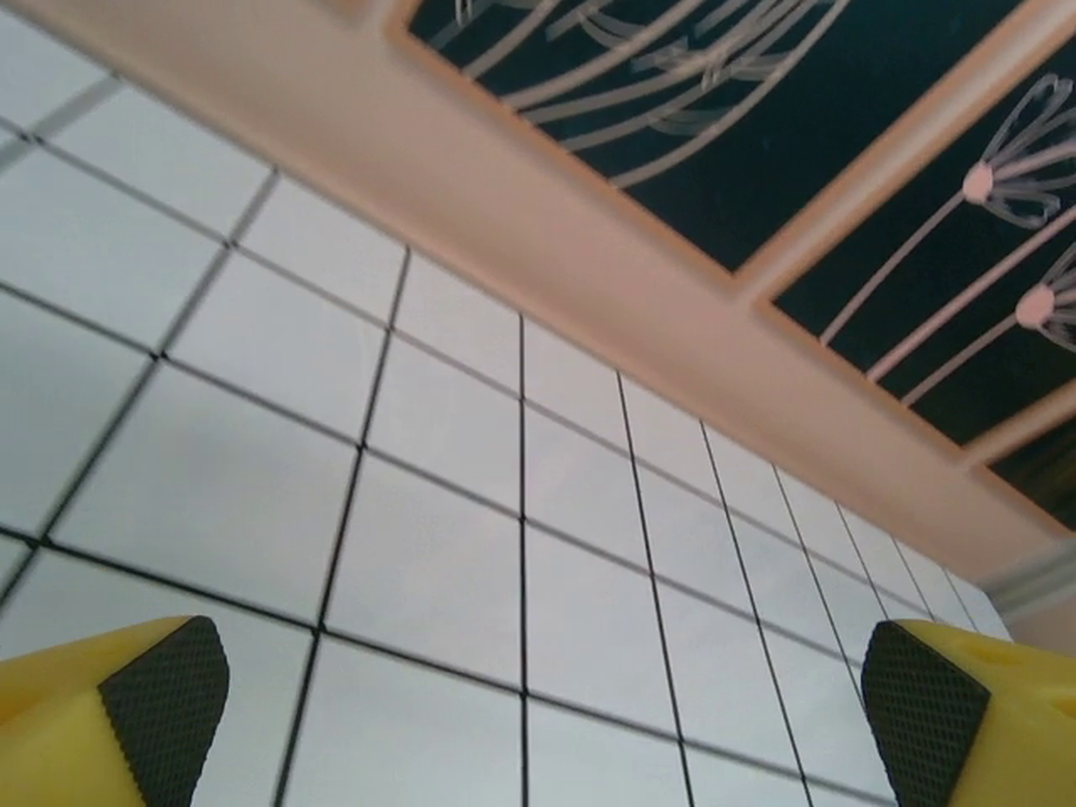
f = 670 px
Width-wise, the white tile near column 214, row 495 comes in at 9.4 centimeters.
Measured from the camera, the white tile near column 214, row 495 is 26.9 centimeters away.
